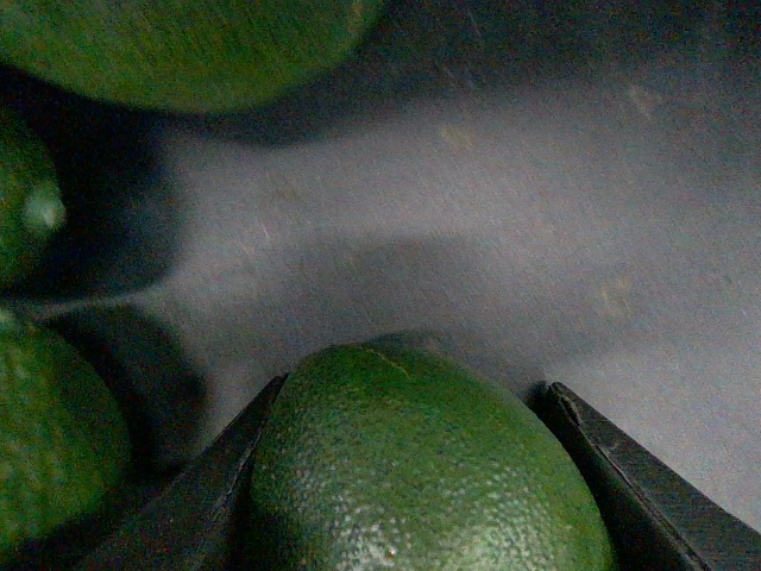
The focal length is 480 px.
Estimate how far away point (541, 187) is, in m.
0.10
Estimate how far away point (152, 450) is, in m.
0.10
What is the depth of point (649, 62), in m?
0.10
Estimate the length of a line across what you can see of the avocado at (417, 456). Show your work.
Real span ~ 4.8 cm
Endpoints: (255, 456), (568, 456)
Span in the image = 568 - 255 = 313 px
